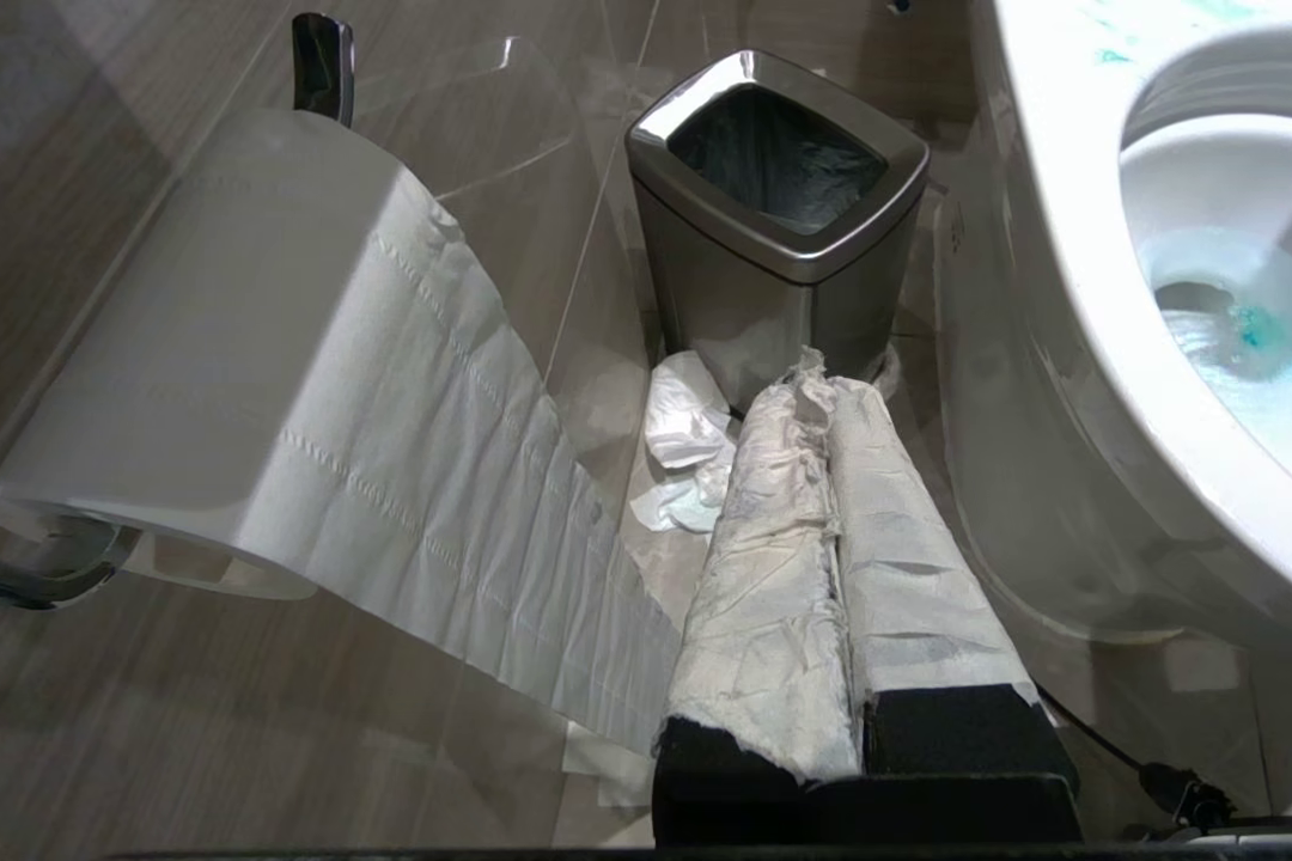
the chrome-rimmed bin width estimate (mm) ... 241
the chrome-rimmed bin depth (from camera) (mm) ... 592
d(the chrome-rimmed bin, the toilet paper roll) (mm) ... 475
